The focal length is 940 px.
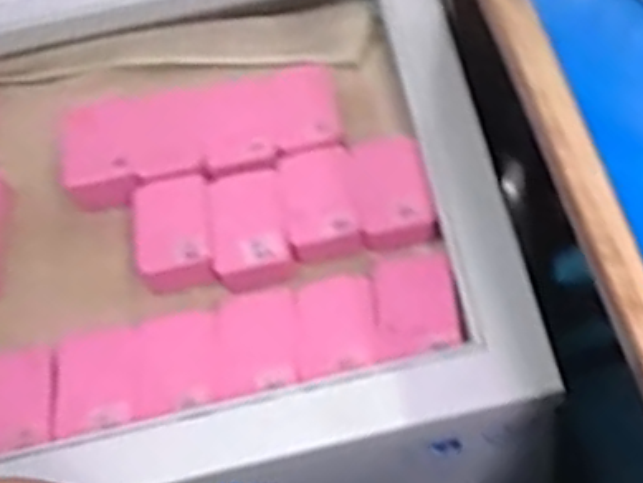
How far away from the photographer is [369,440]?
480 millimetres

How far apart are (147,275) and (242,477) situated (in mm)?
151

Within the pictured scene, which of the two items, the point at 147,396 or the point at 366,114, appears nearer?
the point at 147,396

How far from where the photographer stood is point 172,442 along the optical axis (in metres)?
0.499

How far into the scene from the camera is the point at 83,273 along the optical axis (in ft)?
2.018

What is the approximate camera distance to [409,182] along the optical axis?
0.580 meters

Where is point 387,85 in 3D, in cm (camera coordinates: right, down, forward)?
(4.7, -11.0, 66.1)

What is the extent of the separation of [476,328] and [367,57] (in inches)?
10.11

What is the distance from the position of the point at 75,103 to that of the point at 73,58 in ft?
0.118

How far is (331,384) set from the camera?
497 millimetres

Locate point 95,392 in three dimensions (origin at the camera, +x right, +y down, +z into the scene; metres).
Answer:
(-0.124, 0.084, 0.539)

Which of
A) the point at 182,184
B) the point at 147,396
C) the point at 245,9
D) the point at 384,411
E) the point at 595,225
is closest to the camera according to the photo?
the point at 595,225

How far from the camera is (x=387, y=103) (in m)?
0.654

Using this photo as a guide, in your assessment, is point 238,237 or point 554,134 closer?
point 554,134

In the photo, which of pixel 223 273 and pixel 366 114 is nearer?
pixel 223 273

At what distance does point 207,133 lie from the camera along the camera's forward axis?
0.621 metres

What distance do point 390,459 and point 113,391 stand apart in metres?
0.159

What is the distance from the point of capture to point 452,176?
1.859 feet

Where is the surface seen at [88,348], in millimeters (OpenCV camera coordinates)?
(-131, 61, 553)

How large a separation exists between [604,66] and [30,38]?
1.459 ft

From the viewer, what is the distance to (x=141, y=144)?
0.626 meters

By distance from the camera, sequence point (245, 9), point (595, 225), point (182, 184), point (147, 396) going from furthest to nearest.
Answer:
1. point (245, 9)
2. point (182, 184)
3. point (147, 396)
4. point (595, 225)
